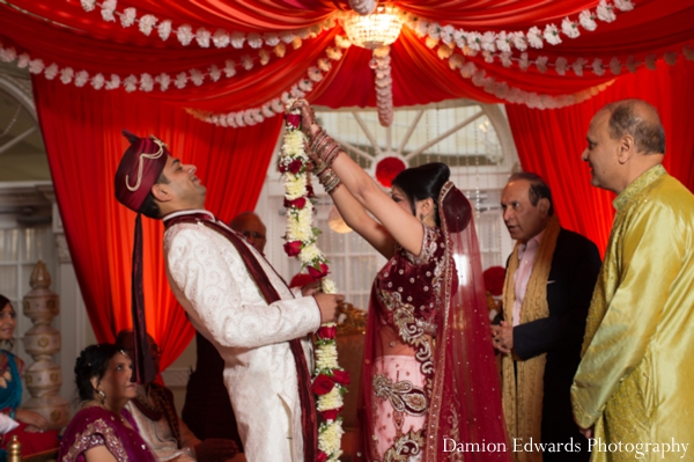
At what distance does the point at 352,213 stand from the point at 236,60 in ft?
4.92

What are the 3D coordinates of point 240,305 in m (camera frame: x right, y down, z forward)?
(-0.34, 0.24, 2.42)

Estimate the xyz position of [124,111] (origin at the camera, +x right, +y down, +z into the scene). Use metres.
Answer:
(-1.37, -0.73, 4.64)

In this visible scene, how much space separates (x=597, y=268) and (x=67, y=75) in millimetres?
2735

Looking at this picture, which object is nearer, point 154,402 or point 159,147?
point 159,147

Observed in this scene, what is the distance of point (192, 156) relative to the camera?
4949 mm

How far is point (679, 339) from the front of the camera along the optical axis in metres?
2.26

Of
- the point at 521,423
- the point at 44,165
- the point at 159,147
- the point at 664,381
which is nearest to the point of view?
the point at 664,381

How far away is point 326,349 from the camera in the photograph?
260cm

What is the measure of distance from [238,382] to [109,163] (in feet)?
8.20

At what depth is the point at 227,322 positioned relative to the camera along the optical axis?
2367mm

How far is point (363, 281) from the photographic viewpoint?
655 centimetres

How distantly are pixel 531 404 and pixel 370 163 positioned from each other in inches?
148

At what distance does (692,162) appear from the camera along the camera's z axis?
13.5 feet

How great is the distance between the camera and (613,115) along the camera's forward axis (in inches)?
94.9

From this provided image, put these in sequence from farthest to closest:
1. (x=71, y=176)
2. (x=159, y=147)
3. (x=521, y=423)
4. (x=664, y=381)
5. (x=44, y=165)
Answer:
1. (x=44, y=165)
2. (x=71, y=176)
3. (x=521, y=423)
4. (x=159, y=147)
5. (x=664, y=381)

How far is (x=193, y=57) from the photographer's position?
12.9 ft

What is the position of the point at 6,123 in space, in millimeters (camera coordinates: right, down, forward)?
(-2894, -914, 6406)

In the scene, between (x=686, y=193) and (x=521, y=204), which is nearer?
(x=686, y=193)

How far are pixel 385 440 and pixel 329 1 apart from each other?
1.96m

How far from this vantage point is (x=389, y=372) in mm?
2600

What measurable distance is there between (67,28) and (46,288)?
203 centimetres

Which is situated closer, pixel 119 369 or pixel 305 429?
pixel 305 429
